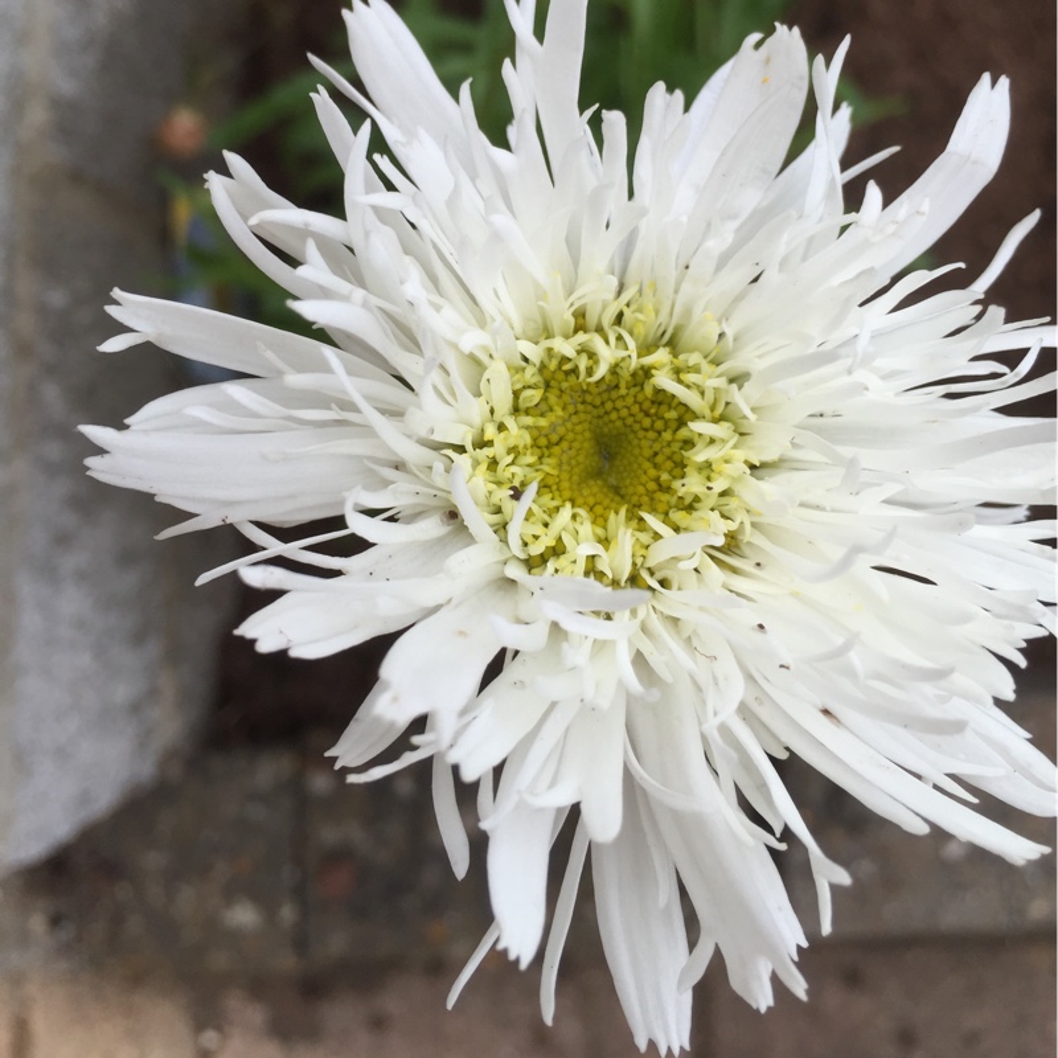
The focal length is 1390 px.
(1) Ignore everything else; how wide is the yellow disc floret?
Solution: 2.6 cm
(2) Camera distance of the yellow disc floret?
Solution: 13.3 cm
